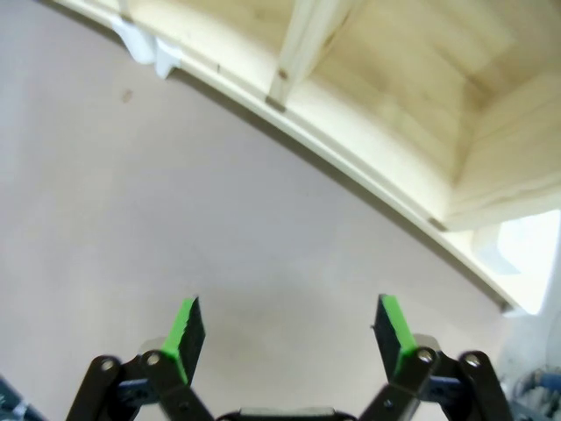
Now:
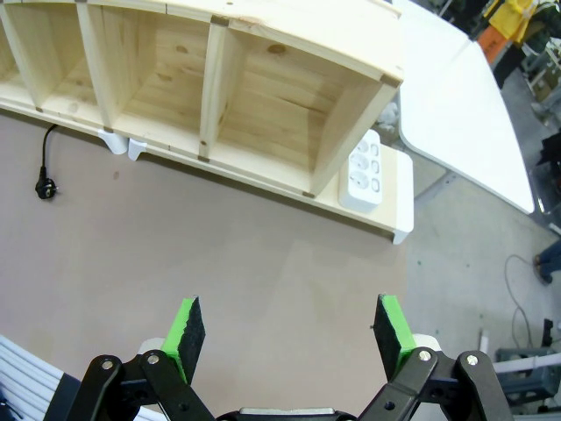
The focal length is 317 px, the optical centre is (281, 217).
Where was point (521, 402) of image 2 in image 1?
out of view
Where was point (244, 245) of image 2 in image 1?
[303, 271]
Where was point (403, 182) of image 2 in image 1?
[547, 236]
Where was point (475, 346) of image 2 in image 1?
hidden
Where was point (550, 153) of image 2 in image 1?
out of view
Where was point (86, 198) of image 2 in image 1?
[71, 123]
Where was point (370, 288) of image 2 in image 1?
hidden
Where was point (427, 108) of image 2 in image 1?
out of view
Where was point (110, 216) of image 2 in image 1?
[96, 161]
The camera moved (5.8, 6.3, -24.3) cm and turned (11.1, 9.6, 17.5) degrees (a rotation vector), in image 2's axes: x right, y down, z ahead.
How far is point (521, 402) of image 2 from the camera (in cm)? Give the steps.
In image 1: out of view, so can't triangulate
Estimated depth ≈ 127.5 cm
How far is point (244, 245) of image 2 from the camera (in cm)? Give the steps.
In image 1: (303, 271)
Lens distortion: small
With the camera's turn undone = (303, 271) rotated by (-11.1, -9.6, -17.5) degrees = (276, 335)
Disparity in y = 335 - 245 = 90 px
Pixels from centre = 335 - 217 = 118 px
Depth = (focal length * move down - pixels from centre * move ahead) / disparity = (317 * 6.3 - 118 * (-24.3)) / 90 = (1997.1 - (-2867.4)) / 90 = 4864.5 / 90 = 54.0 cm
